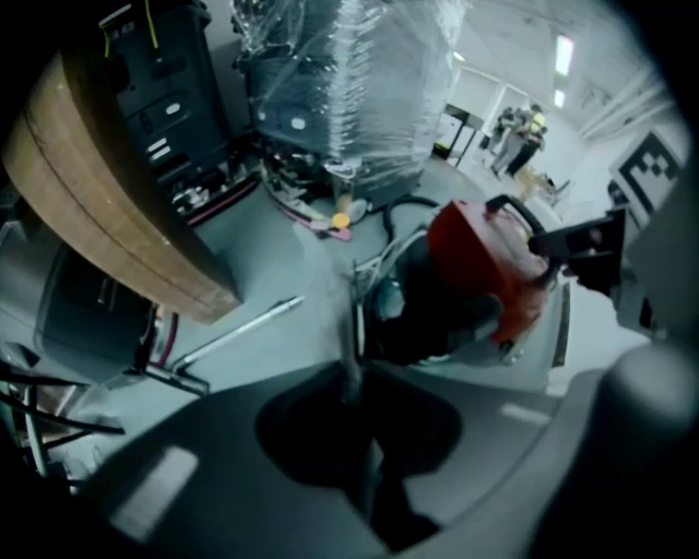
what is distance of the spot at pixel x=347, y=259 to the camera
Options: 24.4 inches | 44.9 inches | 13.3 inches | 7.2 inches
24.4 inches
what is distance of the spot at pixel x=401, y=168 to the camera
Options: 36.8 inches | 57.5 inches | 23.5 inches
23.5 inches
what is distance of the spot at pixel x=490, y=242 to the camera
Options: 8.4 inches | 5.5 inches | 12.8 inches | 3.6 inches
5.5 inches
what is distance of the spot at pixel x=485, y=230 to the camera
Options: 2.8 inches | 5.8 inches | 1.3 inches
5.8 inches
